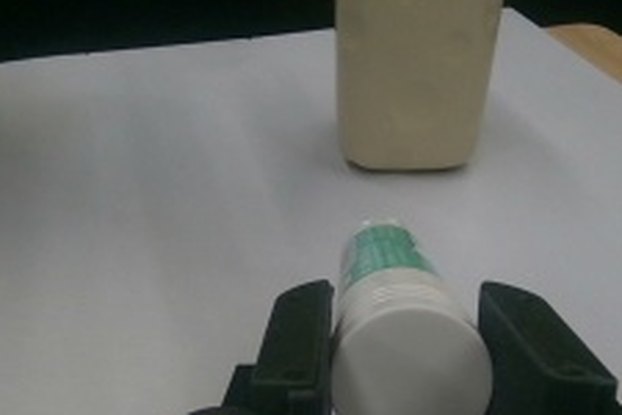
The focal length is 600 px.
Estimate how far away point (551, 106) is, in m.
0.42
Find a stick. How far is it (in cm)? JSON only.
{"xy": [404, 347], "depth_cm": 8.2}
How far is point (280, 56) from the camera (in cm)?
46.7
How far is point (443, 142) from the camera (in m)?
0.33
